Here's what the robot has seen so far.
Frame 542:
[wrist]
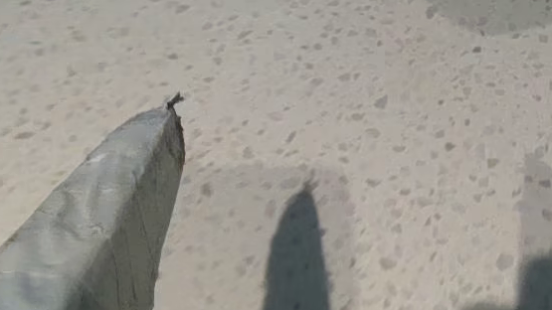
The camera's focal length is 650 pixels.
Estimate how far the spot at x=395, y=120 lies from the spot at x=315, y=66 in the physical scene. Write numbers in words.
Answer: three centimetres
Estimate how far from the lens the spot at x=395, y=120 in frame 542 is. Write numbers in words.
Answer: twenty centimetres
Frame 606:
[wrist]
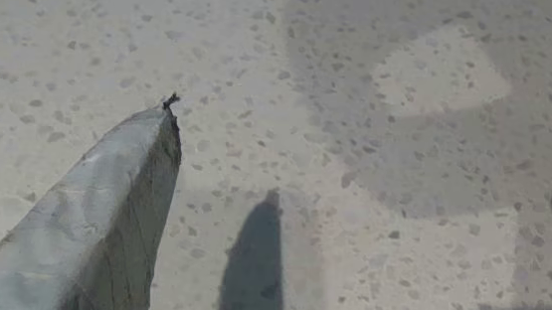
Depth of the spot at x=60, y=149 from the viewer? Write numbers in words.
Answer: twenty centimetres
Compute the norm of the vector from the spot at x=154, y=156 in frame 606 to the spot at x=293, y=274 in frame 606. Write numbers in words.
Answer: seven centimetres
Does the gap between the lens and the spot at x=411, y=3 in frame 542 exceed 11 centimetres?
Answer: yep
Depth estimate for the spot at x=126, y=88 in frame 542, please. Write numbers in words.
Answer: twenty-three centimetres
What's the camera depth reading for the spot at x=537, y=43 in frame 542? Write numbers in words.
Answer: twenty centimetres
